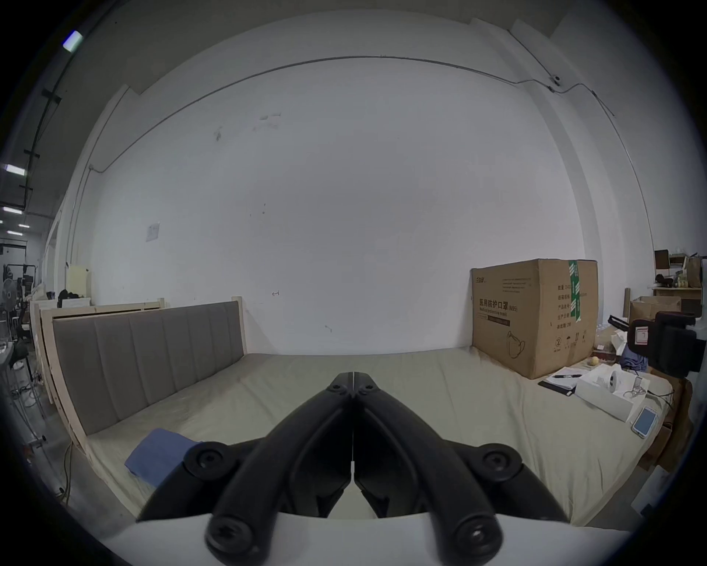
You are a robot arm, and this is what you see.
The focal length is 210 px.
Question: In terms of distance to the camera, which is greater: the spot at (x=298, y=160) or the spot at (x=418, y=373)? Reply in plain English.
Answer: The spot at (x=298, y=160) is the more distant one.

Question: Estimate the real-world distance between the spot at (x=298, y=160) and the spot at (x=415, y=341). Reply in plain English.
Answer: roughly 1.45 m

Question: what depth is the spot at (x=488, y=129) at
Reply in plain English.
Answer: Estimated at 1.20 m.

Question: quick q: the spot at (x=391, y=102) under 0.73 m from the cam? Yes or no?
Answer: no

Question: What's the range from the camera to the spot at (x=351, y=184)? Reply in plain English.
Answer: Roughly 1.26 m from the viewpoint.

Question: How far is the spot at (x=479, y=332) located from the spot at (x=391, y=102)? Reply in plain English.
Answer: Estimated: 1.81 m.

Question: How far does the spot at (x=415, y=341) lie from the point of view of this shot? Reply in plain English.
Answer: 1.22 m or so.

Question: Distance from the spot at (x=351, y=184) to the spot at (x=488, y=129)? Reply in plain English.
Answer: 1.33 m

